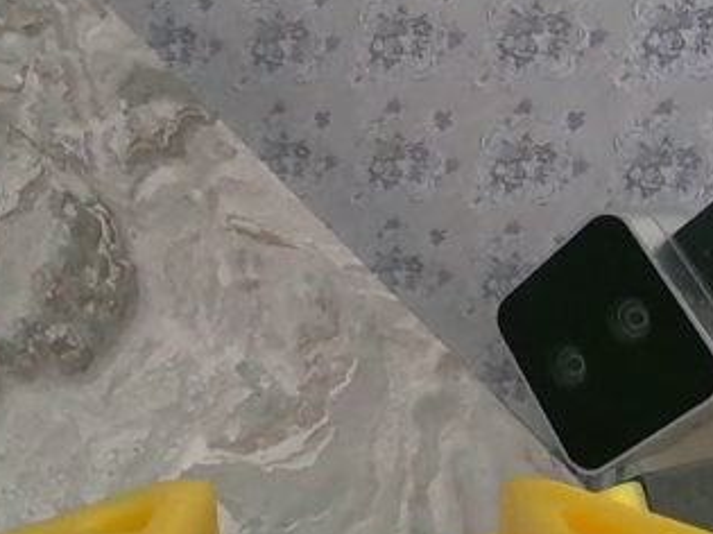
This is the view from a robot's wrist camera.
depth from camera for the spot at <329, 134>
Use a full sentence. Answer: In this image, the depth of the spot at <329, 134> is roughly 62.5 centimeters.
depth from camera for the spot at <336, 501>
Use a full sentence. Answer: In this image, the depth of the spot at <336, 501> is roughly 45.2 centimeters.
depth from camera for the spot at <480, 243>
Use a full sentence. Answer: In this image, the depth of the spot at <480, 243> is roughly 62.5 centimeters.
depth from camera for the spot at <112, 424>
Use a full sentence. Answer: In this image, the depth of the spot at <112, 424> is roughly 39.0 centimeters.
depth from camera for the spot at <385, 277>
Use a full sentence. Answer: In this image, the depth of the spot at <385, 277> is roughly 66.5 centimeters.
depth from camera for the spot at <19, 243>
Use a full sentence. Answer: In this image, the depth of the spot at <19, 243> is roughly 40.9 centimeters.
